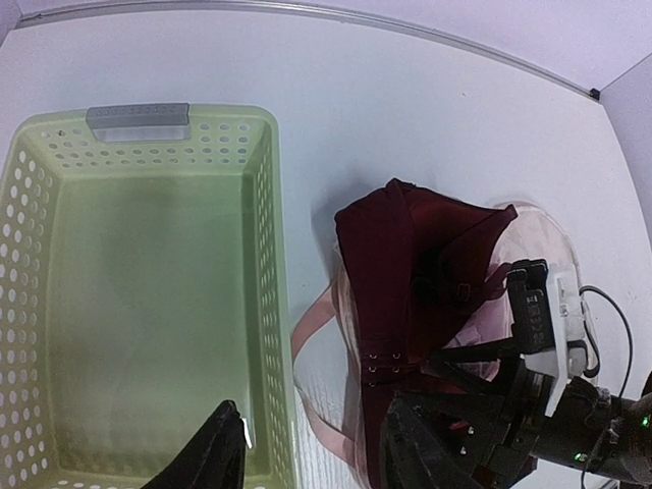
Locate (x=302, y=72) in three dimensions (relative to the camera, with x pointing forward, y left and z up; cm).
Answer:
(35.7, 1.7, 18.5)

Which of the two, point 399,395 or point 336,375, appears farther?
point 336,375

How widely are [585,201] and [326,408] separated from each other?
0.485 m

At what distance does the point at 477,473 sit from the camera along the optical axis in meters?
0.175

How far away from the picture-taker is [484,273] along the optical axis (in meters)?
0.278

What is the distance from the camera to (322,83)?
35.9 centimetres

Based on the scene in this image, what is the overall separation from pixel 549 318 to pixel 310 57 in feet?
1.165

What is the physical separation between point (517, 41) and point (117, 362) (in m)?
0.725

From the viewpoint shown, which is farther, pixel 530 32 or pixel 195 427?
pixel 530 32

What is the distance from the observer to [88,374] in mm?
225

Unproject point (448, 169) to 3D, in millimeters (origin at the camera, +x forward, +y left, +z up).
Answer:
(367, -147, 78)

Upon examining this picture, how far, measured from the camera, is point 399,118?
371 millimetres

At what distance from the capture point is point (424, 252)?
11.12 inches

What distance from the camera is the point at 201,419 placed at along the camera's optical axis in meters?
0.241

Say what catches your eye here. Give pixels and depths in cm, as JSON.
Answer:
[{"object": "basket", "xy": [267, 255], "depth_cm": 23.4}, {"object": "bra", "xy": [397, 265], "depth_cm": 26.7}, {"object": "bag", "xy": [540, 239], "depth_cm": 37.7}]

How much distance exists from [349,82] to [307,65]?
5.2cm

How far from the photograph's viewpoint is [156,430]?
0.752 feet
